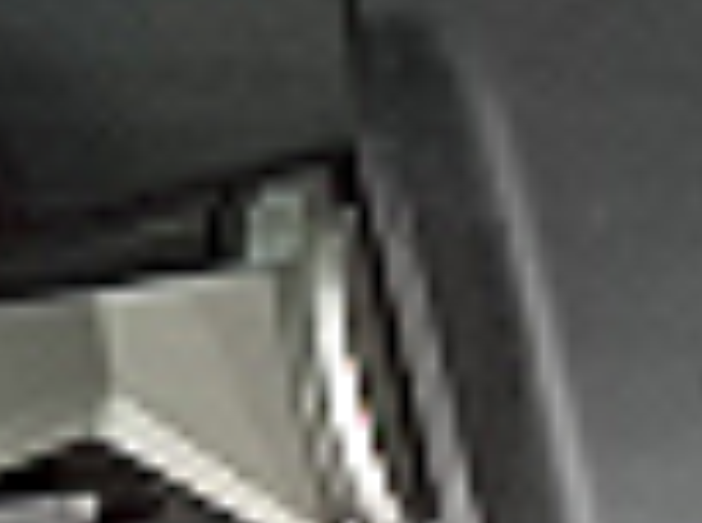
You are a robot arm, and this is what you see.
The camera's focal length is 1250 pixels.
Find the depth of the spot at pixel 227,474. No need to be exact. -> It's roughly 30 centimetres from the lens.
Find the depth of the spot at pixel 268,502. No need to be exact. -> It's roughly 32 centimetres from the lens.
Find the depth of the spot at pixel 6,158. No need to be exact. -> It's roughly 49 centimetres from the lens.
Find the depth of the spot at pixel 34,20. No need to be exact. -> It's roughly 50 centimetres from the lens.
